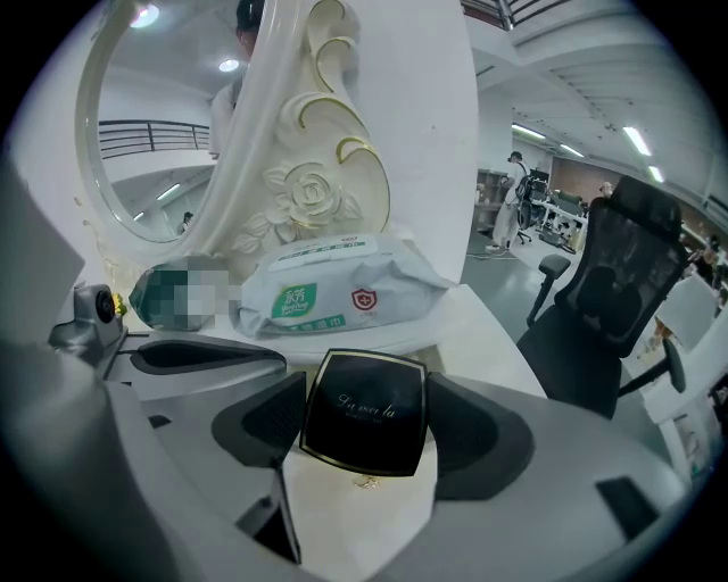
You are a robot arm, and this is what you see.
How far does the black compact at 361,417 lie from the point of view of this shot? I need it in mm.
Close to 77 millimeters.

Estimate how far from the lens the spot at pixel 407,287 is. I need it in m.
The depth is 0.12 meters.

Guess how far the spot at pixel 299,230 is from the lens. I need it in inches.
The camera is 8 inches from the spot at pixel 299,230.

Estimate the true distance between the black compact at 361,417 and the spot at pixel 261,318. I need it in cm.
I get 10 centimeters.

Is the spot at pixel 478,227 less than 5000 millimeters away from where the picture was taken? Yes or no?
Yes.

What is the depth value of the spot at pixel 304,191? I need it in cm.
15 centimeters or so.

